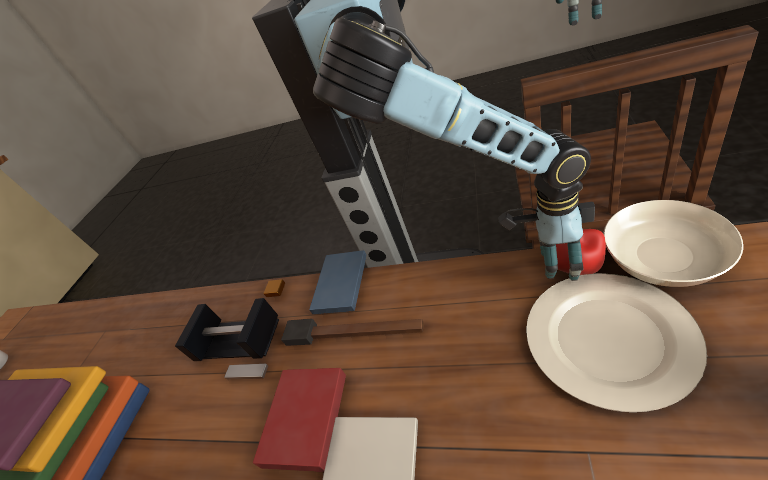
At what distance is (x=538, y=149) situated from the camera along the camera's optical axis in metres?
0.52

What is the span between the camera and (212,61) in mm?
3524

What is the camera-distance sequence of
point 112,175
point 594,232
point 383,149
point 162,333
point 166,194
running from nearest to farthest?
point 594,232
point 162,333
point 383,149
point 166,194
point 112,175

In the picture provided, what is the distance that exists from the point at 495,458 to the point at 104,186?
4615 mm

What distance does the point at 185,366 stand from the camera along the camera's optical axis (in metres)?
0.86

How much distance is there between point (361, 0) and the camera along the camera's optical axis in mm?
703

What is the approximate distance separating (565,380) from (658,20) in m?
3.40

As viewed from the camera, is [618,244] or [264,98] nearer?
[618,244]

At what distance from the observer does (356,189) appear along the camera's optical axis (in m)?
1.07

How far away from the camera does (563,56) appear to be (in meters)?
3.06

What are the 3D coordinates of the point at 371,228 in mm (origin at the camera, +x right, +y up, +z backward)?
(-37, 34, -1167)

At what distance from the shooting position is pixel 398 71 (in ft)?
1.42

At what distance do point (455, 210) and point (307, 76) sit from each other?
1.44 meters

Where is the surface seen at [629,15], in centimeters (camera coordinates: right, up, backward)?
(179.5, 164.1, -287.9)

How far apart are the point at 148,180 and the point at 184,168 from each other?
0.41m

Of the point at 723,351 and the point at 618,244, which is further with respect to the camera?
the point at 618,244

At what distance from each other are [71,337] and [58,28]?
12.532 ft

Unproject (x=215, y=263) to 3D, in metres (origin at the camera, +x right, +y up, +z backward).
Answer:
(-1.084, -0.151, -2.534)

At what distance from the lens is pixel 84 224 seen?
362.2cm

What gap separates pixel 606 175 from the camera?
131.1cm

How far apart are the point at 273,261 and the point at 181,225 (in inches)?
45.17

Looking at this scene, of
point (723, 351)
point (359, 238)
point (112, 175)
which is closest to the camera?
point (723, 351)

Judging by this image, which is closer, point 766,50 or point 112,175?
point 766,50
